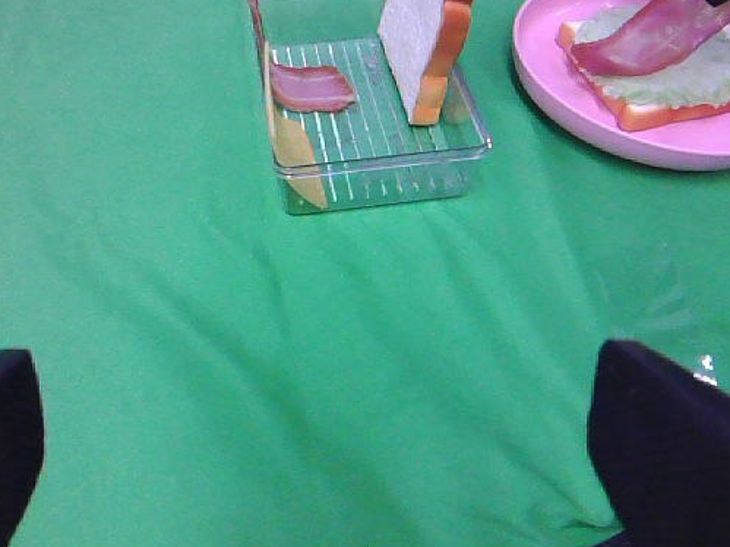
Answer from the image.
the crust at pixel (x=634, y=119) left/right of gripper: right
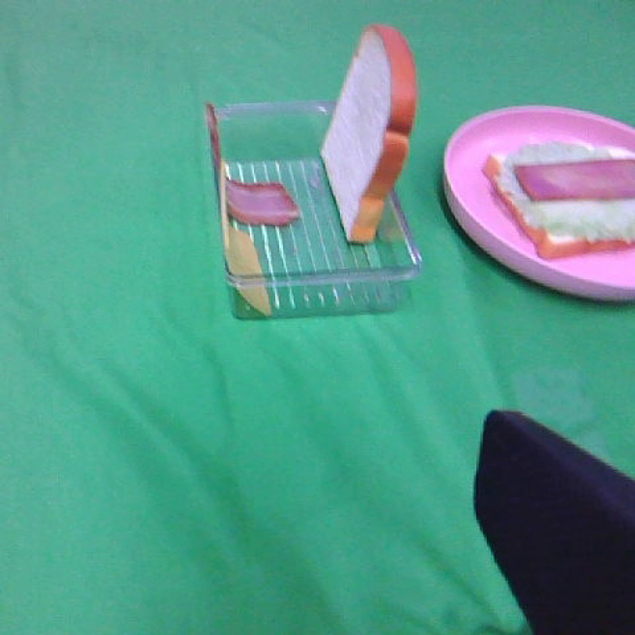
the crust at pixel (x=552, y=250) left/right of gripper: right
